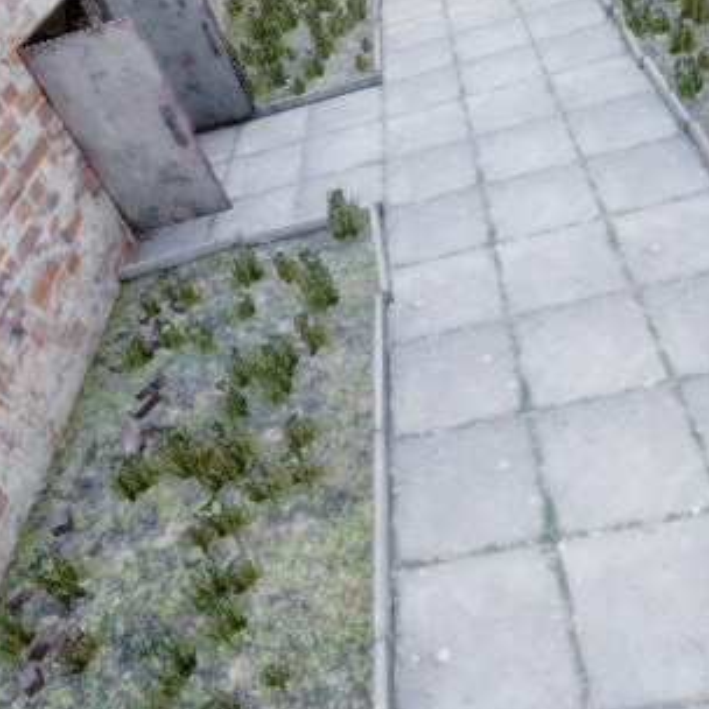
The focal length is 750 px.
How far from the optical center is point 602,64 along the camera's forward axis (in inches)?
324

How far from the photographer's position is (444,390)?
5532mm

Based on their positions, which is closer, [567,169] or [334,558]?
[334,558]

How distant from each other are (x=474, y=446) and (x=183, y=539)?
2.12 meters

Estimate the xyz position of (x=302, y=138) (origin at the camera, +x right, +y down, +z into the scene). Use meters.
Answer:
(-0.62, -2.70, 9.25)

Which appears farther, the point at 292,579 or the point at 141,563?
the point at 141,563

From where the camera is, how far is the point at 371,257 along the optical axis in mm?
7008

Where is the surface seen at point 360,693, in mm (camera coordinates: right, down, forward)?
(54, 1841, 4188)

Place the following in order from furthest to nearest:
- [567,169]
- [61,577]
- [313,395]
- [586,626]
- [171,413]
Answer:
[567,169], [171,413], [313,395], [61,577], [586,626]

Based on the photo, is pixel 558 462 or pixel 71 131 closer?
pixel 558 462

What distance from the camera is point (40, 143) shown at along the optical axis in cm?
723

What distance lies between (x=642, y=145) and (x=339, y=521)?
463 cm

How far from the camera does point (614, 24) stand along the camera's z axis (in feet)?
29.0

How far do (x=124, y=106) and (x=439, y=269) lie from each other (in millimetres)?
3592

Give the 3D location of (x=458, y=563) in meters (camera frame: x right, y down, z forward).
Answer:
(0.64, 1.25, 4.52)

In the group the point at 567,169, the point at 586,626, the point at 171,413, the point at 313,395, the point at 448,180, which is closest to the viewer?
the point at 586,626

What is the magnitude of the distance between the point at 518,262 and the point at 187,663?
12.8ft

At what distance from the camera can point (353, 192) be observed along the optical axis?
26.1ft

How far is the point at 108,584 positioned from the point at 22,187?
142 inches

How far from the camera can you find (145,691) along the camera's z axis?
4.34 metres

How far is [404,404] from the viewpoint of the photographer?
557cm

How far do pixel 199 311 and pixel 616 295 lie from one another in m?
3.88

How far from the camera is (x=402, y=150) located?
27.1 ft
